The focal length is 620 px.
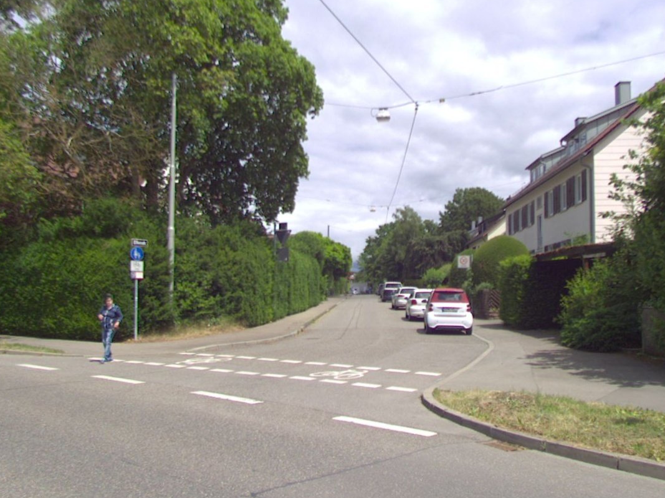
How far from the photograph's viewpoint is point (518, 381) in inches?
423

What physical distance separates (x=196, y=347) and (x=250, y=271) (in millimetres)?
6317

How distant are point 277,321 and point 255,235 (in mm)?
4273

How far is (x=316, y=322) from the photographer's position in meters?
29.5

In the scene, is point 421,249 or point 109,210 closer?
point 109,210

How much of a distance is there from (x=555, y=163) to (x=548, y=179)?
18.9 ft

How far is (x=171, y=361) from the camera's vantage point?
1438cm

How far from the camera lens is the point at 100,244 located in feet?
65.2

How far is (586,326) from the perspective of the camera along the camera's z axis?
1506 centimetres

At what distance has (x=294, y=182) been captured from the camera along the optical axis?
1053 inches

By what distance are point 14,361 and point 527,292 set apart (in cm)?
1577

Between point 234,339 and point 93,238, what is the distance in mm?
5817

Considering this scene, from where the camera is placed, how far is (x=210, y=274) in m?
21.2

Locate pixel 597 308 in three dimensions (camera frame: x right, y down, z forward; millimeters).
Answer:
(6757, 1484, 15670)

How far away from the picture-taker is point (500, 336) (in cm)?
1958

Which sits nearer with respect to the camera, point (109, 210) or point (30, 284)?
point (109, 210)

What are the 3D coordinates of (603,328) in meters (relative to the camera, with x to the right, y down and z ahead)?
(6.46, 1.85, 14.62)

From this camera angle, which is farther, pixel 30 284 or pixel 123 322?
pixel 30 284

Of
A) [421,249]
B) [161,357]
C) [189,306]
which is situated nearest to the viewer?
[161,357]

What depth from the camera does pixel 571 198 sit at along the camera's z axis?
29.6m

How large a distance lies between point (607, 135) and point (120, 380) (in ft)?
75.8

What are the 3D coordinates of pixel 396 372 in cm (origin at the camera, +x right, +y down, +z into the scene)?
(129, 240, 1229)

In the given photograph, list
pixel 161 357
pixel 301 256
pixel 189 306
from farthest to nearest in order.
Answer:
1. pixel 301 256
2. pixel 189 306
3. pixel 161 357
